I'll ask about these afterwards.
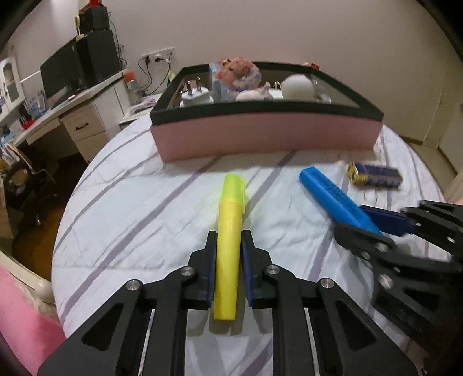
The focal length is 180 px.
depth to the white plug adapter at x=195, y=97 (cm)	16.1
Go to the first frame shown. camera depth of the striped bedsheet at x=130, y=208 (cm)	14.2
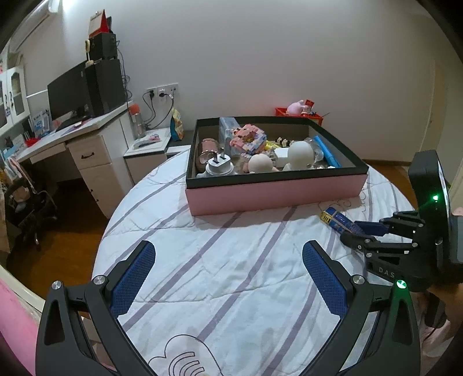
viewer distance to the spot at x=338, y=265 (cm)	7.5
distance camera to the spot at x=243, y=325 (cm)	12.5
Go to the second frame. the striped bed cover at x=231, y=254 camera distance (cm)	18.6
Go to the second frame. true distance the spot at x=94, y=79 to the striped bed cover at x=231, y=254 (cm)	120.7
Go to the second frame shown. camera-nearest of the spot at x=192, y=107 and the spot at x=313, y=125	spot at x=313, y=125
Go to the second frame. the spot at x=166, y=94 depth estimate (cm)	111.6
